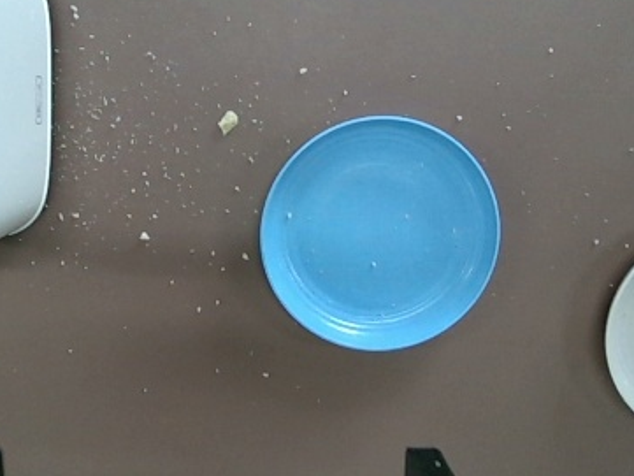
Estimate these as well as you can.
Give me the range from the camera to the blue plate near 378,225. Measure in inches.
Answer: Depth: 22.8 inches.
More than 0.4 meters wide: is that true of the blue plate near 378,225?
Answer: Nope.
